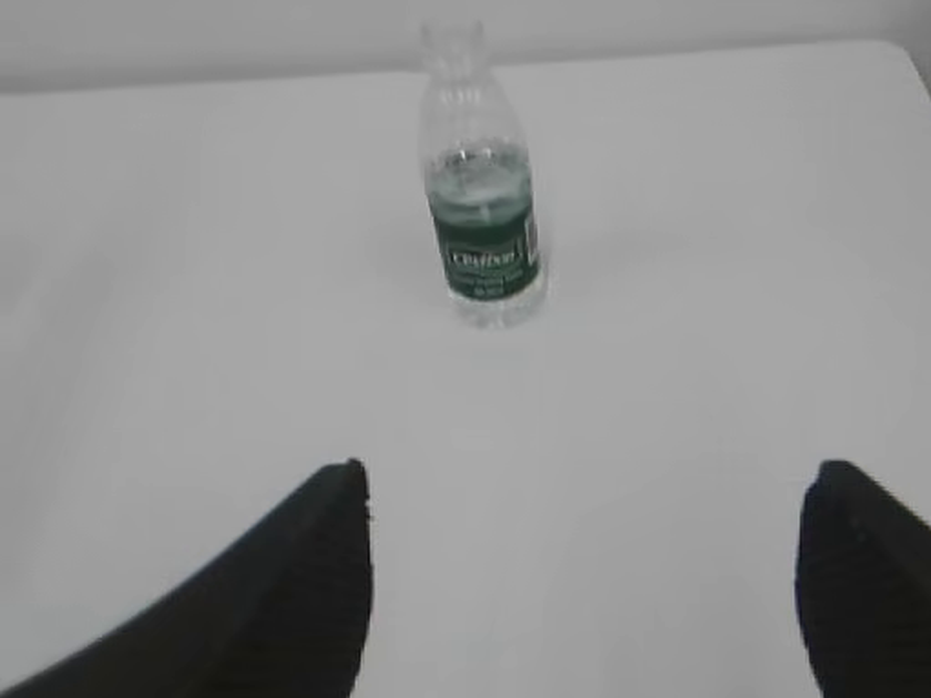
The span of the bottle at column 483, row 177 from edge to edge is 5.5 centimetres.
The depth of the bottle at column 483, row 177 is 45.3 centimetres.
